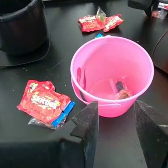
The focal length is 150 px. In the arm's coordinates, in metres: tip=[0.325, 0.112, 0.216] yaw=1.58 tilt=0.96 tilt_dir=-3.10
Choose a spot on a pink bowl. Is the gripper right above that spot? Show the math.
Pink bowl: pixel (79, 60)
Spot straight below the gripper: (113, 156)
Gap right in the image ~ -0.062 m
Gap up in the image ~ 0.155 m
Image right, in the arm's axes = (cos(yaw), sin(yaw)) = (cos(1.58), sin(1.58)) = (-0.009, 1.000)
Image up, in the arm's axes = (-sin(yaw), cos(yaw)) = (-1.000, -0.009)
Move = gap right * image right + gap up * image up = -0.062 * (-0.009, 1.000) + 0.155 * (-1.000, -0.009) = (-0.154, -0.063) m
Target = tip + move = (0.325, 0.112) + (-0.154, -0.063) = (0.171, 0.049) m
Length of the move = sqrt((-0.154)**2 + (-0.063)**2) = 0.166 m
Lined up (within 0.02 m)? 0.166 >= 0.02, so no
